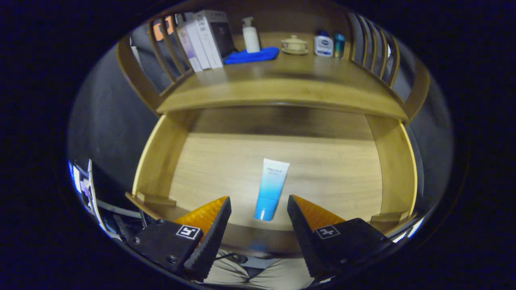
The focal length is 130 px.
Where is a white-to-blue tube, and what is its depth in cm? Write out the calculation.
Pixel: (272, 189)
Endpoints: (259, 188), (281, 193)
Apparent span = sqrt((281 - 259)^2 + (193 - 188)^2) = 23 px
Real span ≈ 3.7 cm
Depth = focal length * real span / apparent span = 130 * 3.7 / 23 = 20.9 cm
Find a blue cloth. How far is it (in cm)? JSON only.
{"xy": [252, 55], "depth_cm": 26.1}
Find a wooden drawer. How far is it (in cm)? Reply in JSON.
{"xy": [161, 161], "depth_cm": 21.2}
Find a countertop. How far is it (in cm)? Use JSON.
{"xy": [282, 87], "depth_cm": 17.9}
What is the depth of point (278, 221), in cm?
18.3
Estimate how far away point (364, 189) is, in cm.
18.2
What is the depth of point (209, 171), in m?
0.246
